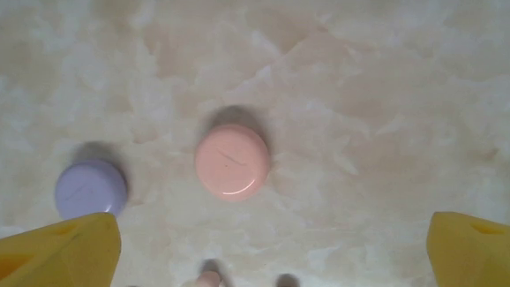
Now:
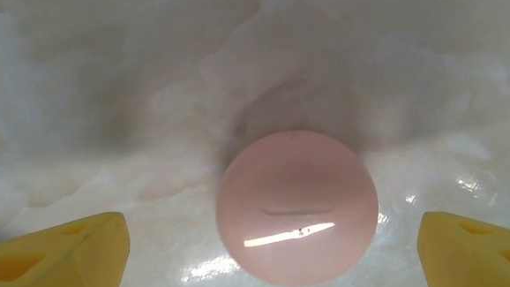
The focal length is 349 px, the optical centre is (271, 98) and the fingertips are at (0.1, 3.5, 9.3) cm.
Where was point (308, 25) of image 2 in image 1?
[275, 86]
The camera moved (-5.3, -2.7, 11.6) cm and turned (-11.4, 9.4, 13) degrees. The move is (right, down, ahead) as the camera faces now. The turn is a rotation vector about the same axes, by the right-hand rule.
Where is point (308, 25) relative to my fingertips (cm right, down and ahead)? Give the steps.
In image 1: (275, 86)
Lens distortion: small
With the camera's turn undone = (275, 86) rotated by (11.4, -9.4, -13) degrees = (206, 21)
Parallax in x = 206 - 308 = -102 px
Pixels from centre = 206 - 271 = -65 px
Depth = (focal length × move right - pixels from centre × move ahead) / parallax = (349 × (-5.3) - (-65) × 11.6) / (-102) = (-1849.7 - (-754)) / (-102) = -1095.7 / (-102) = 10.7 cm
Right of the camera = (x - centre x) × depth / focal length = (308 - 271) × 10.7 / 349 = 1.1 cm
Down from the camera = (y - centre y) × depth / focal length = (25 - 98) × 10.7 / 349 = -2.2 cm
Offset = (right, down, depth) - fingertips = (1.1, -2.2, 10.7) - (0.1, 3.5, 9.3) = (1.0, -5.7, 1.4) cm
Between the fingers? no
